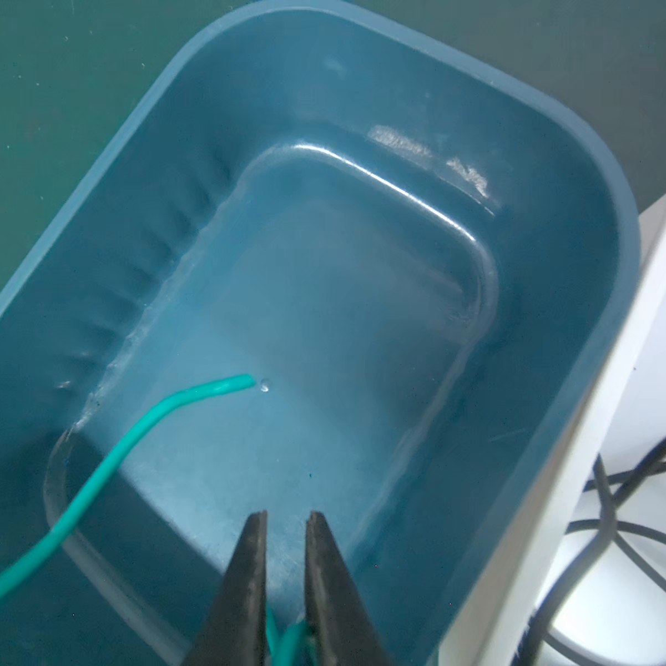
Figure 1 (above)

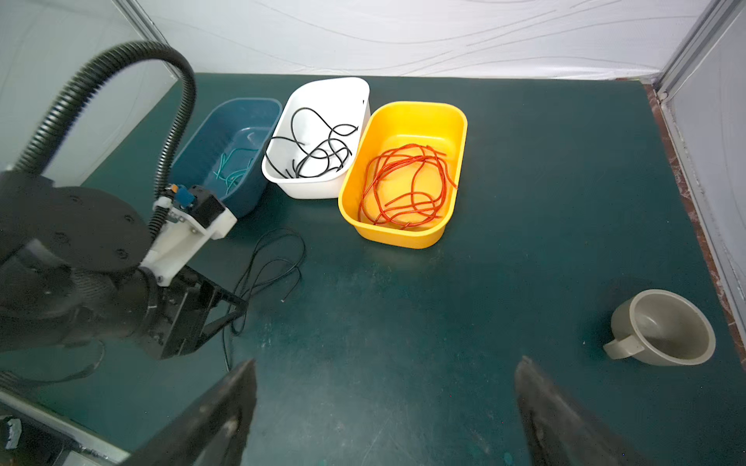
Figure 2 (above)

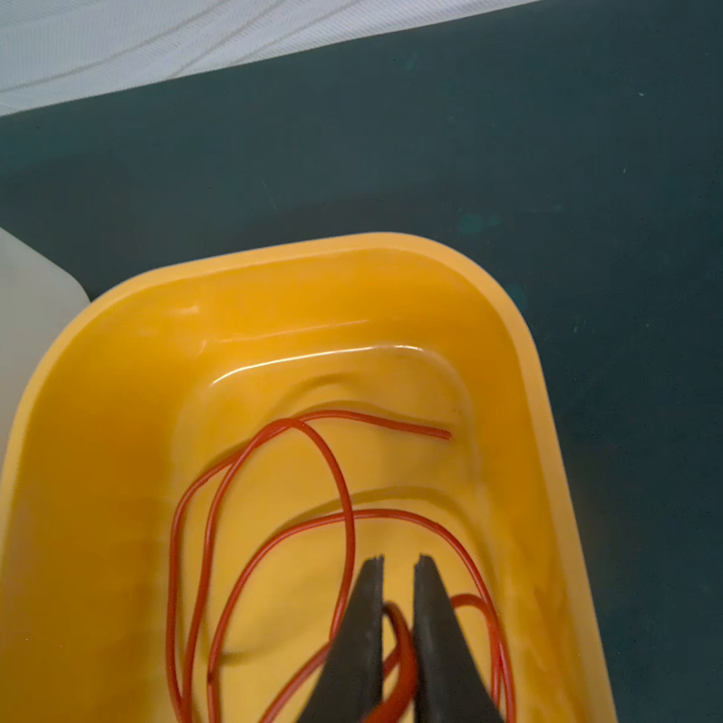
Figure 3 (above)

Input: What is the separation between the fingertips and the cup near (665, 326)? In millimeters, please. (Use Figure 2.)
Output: 357 millimeters
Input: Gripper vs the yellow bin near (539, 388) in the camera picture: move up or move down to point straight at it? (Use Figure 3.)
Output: up
